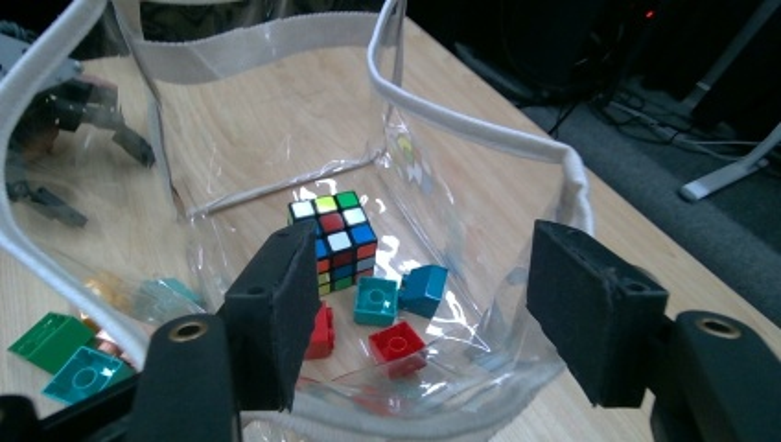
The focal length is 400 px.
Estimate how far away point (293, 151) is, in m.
0.429
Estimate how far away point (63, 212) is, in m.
0.321
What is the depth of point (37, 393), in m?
0.259
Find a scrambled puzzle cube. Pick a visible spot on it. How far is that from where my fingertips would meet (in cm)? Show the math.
Where the fingertips would meet: pixel (421, 244), depth ≈ 11.2 cm
Scrambled puzzle cube: pixel (345, 244), depth ≈ 29.1 cm
Forward = object depth - fingertip depth = 29.1 - 11.2 = 17.9 cm
Right of the fingertips ≈ -4.1 cm
Down from the fingertips ≈ 1.0 cm
Straight-line distance = √(forward² + right² + down²) = √(17.9² + (-4.1)² + 1.0²) = 18.4 cm
